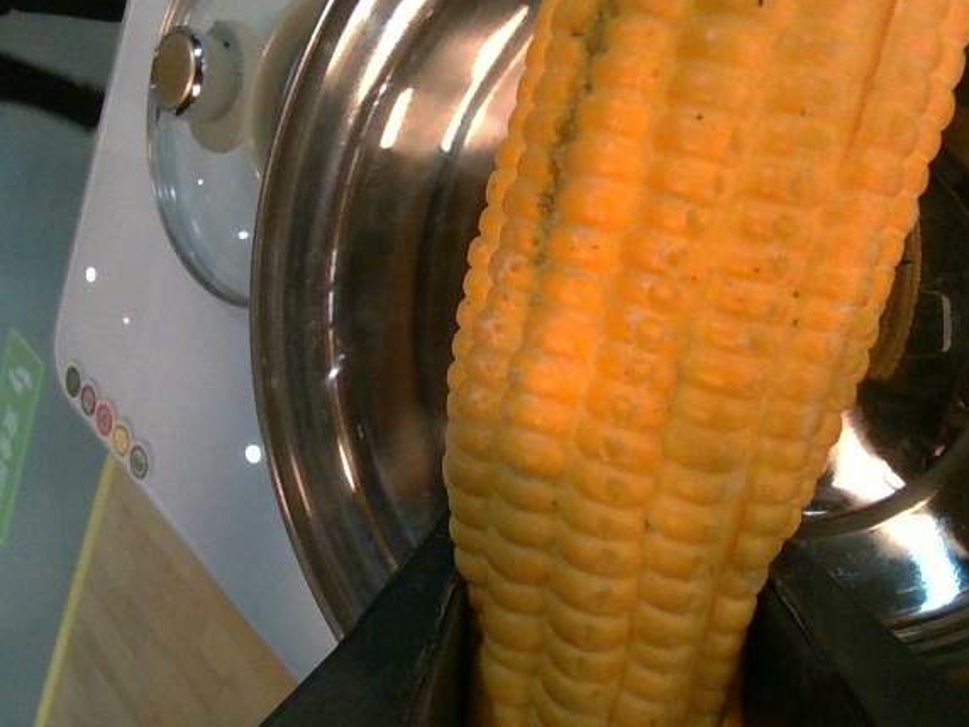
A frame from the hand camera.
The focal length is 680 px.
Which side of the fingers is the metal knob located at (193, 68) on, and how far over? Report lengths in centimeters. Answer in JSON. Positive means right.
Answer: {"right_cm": -18.0}
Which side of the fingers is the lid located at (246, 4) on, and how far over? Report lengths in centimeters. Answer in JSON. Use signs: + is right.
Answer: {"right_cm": -18.3}
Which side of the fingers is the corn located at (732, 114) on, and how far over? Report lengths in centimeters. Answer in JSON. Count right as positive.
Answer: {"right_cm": 1.0}
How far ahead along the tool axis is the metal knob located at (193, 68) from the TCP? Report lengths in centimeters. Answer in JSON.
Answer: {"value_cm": 27.8}
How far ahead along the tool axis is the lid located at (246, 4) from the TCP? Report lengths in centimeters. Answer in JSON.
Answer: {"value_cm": 36.8}
